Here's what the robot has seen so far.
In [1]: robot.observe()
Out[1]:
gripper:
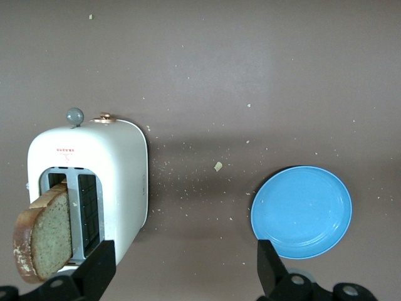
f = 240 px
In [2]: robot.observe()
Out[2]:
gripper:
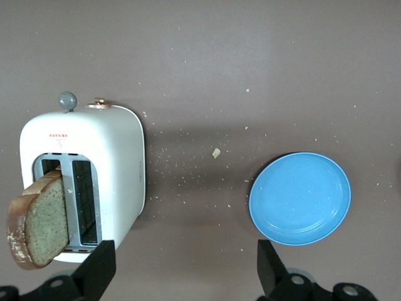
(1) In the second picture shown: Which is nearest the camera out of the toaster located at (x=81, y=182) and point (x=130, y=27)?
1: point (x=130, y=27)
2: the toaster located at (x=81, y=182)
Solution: 2
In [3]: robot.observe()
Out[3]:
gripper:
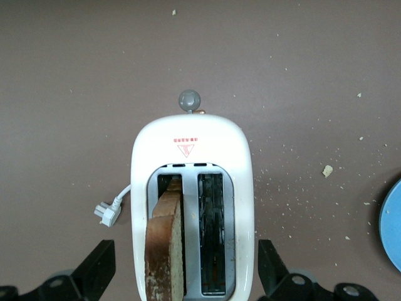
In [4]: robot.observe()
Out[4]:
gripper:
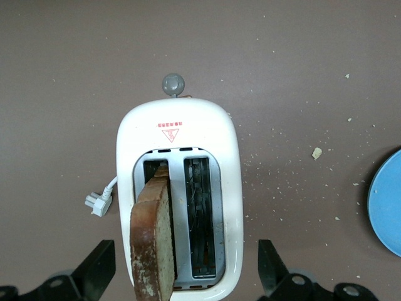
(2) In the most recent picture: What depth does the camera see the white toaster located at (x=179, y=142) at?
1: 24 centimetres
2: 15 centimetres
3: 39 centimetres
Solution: 1
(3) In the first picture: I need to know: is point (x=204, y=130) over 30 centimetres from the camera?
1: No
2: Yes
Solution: 2
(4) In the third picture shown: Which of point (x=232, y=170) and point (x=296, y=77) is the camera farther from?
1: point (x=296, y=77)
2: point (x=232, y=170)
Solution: 1
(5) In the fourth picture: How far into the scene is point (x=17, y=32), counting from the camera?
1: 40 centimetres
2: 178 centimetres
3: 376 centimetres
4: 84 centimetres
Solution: 1
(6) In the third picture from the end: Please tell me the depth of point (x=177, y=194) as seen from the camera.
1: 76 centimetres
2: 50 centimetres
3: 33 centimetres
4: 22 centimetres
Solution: 2
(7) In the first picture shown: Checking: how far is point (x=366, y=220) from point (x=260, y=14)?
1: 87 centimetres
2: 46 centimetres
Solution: 2
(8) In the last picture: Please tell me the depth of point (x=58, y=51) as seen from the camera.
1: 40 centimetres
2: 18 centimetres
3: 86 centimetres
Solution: 1
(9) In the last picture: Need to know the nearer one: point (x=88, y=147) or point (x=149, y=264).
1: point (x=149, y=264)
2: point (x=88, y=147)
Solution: 1
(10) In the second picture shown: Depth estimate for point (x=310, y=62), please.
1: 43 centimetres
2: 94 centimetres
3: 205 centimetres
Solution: 1
